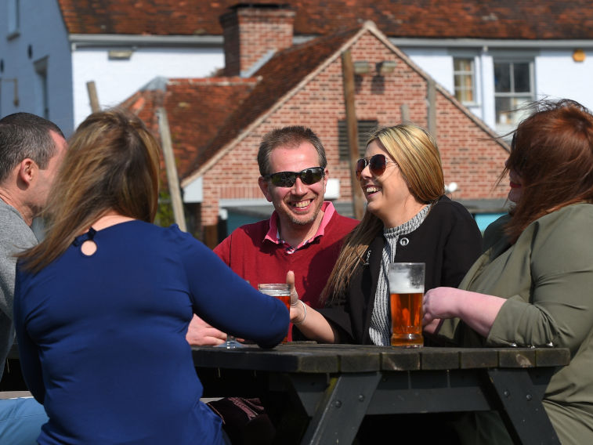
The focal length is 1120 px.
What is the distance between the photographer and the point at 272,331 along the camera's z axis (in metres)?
3.45

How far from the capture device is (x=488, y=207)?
2121cm

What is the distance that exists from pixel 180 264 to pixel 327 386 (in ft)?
1.89

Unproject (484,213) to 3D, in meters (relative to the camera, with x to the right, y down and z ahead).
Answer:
(3.50, -0.17, 20.81)

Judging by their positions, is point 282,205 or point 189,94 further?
point 189,94

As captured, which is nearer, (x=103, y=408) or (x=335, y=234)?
(x=103, y=408)

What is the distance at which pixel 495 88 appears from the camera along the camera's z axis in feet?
89.5

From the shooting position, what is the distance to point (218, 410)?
442cm

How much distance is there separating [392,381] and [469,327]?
1.79 feet

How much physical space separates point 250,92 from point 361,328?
20.8 m

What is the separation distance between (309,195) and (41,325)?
234 centimetres

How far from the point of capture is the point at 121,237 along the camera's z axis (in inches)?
127

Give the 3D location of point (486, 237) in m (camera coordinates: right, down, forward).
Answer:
(0.73, 0.06, 4.30)

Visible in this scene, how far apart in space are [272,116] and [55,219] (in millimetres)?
19320

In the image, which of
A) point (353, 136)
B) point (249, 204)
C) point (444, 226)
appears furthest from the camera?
point (249, 204)

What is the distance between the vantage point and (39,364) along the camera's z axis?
3479mm

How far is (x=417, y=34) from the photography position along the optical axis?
86.8 feet

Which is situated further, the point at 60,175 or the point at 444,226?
the point at 444,226

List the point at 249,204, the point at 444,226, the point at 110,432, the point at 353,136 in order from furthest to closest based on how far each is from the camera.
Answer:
the point at 249,204 > the point at 353,136 > the point at 444,226 > the point at 110,432

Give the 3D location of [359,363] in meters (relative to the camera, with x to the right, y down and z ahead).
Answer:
(0.18, 0.41, 3.29)

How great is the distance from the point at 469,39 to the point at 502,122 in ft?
7.60

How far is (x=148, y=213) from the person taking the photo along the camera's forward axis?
11.1 ft

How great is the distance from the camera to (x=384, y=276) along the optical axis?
4.63 metres
